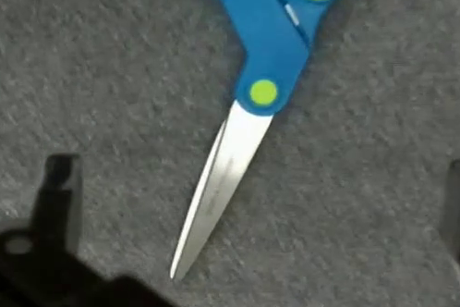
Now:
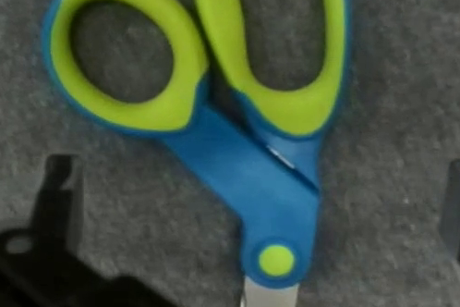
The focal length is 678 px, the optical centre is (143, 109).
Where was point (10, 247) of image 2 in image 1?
on the gripper
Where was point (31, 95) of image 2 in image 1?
out of view
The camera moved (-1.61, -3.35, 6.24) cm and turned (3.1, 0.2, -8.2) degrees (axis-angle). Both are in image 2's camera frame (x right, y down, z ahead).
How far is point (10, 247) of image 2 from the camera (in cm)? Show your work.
Same point in image 1: it moves with the camera, so can't triangulate
Depth: about 11.3 cm
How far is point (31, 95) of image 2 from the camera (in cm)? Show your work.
Same point in image 1: out of view, so can't triangulate
Depth: about 20.1 cm
